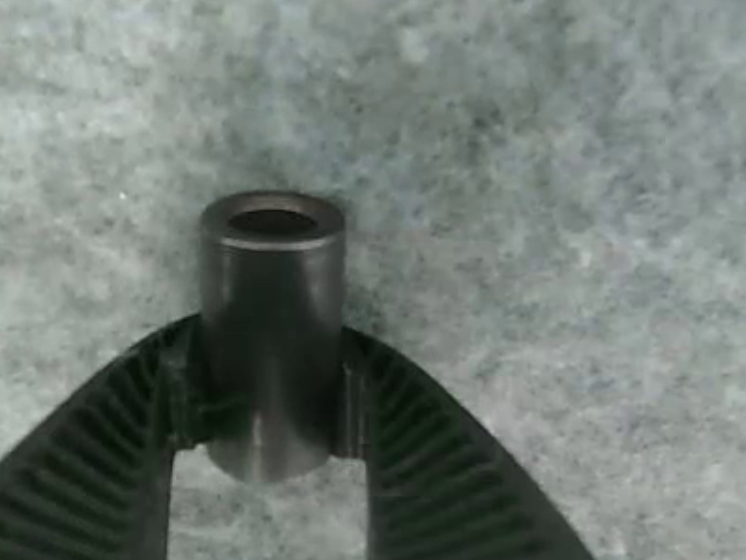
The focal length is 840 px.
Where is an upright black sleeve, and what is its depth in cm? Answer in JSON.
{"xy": [270, 315], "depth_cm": 10.3}
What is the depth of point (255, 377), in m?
0.106
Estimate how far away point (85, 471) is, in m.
0.092
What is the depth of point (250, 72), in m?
0.110
